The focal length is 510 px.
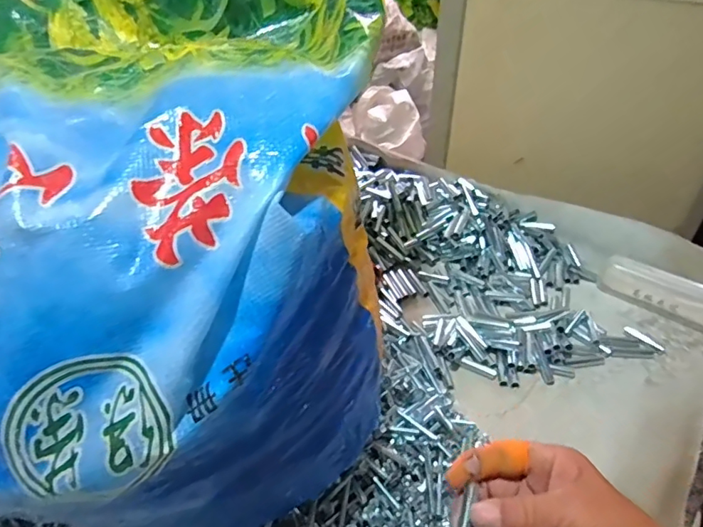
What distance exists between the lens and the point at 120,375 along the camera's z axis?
0.23 m

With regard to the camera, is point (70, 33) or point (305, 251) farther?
point (70, 33)

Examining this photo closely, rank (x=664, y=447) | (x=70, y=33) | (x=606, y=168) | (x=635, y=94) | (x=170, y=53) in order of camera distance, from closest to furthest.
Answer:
1. (x=170, y=53)
2. (x=70, y=33)
3. (x=664, y=447)
4. (x=635, y=94)
5. (x=606, y=168)

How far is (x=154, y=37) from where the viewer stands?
16.13 inches

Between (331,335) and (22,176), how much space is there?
0.17m

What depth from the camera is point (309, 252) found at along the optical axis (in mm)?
245

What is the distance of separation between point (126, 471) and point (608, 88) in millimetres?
881

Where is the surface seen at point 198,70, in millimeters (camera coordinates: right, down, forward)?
(-82, -104, 292)

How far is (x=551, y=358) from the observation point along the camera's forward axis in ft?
1.71

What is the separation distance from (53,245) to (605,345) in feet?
1.72

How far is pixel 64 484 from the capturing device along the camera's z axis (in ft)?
0.74

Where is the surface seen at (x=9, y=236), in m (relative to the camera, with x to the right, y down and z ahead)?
(-0.139, -0.010, 0.223)

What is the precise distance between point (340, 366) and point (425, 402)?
0.523 ft

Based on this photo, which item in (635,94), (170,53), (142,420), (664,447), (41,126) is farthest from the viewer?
(635,94)

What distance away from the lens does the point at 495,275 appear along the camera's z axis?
63.7 cm

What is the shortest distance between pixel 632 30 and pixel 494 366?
0.56m

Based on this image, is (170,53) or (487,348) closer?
(170,53)

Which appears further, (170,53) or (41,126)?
(170,53)

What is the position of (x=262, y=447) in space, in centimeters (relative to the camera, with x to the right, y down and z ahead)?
(-4.7, 10.0, 27.5)

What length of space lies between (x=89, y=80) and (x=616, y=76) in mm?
780

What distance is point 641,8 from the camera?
27.67 inches

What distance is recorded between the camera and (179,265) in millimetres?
232

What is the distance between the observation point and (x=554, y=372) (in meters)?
0.52
